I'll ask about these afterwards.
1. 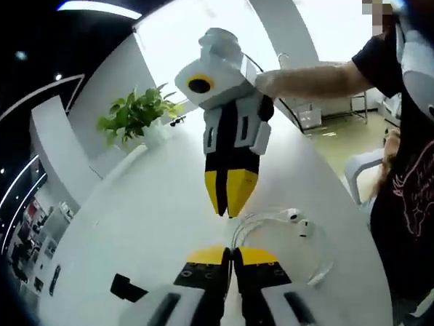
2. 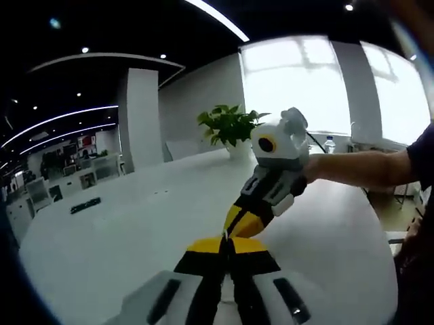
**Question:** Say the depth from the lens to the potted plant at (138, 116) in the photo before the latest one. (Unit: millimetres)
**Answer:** About 651 millimetres

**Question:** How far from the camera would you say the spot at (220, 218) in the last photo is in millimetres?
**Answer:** About 282 millimetres

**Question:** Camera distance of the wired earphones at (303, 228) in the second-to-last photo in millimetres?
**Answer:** About 119 millimetres

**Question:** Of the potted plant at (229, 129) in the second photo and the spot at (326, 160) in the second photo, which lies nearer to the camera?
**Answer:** The spot at (326, 160) in the second photo

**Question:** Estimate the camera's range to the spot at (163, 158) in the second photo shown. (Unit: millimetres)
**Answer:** About 2783 millimetres

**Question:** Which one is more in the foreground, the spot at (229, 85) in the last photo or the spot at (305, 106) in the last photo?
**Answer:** The spot at (305, 106) in the last photo

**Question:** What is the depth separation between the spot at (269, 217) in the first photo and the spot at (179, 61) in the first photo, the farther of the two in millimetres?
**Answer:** About 1661 millimetres

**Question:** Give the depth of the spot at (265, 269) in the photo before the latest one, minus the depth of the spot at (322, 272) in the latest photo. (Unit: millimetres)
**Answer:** -47 millimetres

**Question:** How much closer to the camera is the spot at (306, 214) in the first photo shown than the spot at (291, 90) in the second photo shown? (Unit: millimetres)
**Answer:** 1629 millimetres

